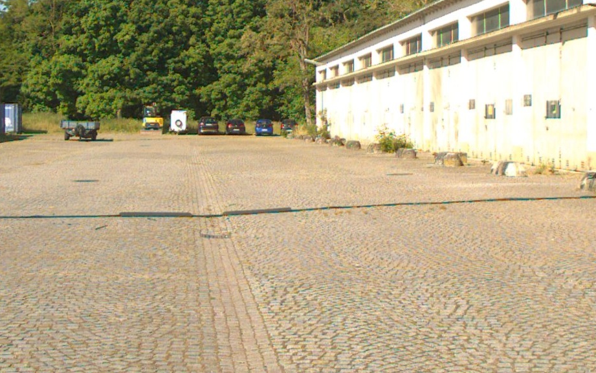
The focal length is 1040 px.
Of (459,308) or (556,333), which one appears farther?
(459,308)

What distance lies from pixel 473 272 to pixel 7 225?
25.4 ft

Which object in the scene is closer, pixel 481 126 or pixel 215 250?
pixel 215 250

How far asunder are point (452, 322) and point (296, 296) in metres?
1.74

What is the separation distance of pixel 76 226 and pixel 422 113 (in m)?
31.6

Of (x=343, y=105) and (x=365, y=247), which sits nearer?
(x=365, y=247)

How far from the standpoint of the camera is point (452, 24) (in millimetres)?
39980

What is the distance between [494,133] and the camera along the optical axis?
34797 millimetres

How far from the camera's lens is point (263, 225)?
15.8 meters

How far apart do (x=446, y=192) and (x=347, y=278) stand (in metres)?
10.0

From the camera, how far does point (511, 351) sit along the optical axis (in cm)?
708

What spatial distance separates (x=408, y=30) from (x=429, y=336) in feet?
133

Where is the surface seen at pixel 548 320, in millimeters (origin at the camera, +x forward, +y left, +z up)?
(8017, -1877, -956)

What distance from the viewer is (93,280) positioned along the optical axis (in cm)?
1030

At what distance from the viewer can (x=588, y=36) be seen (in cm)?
2609

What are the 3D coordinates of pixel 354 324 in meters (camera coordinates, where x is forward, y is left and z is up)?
(8.10, -0.43, -1.01)

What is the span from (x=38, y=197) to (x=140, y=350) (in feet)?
45.7

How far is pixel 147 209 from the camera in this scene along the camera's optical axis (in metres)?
18.0

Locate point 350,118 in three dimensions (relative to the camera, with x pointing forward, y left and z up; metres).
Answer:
(64.73, -3.23, 4.02)

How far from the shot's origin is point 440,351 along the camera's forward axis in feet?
23.0

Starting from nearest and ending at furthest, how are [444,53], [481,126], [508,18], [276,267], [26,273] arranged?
[26,273], [276,267], [508,18], [481,126], [444,53]

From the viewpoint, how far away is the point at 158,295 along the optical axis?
9382mm

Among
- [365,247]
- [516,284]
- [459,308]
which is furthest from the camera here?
[365,247]
